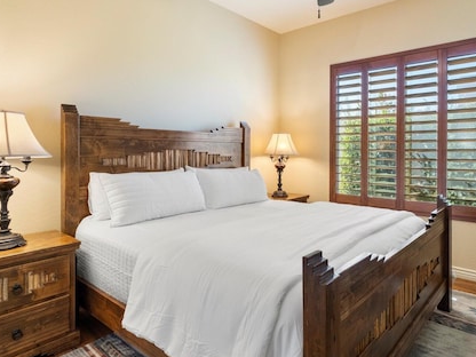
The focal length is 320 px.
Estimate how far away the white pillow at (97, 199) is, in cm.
242.4
